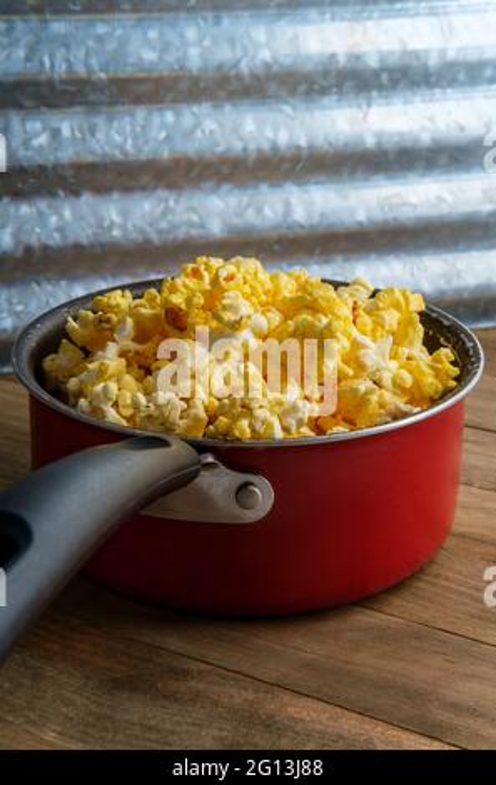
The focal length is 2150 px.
the buttered popcorn at column 251, row 314 real-world length ... 15.1 cm
estimated depth of the buttered popcorn at column 251, row 314 ... 79.0 cm
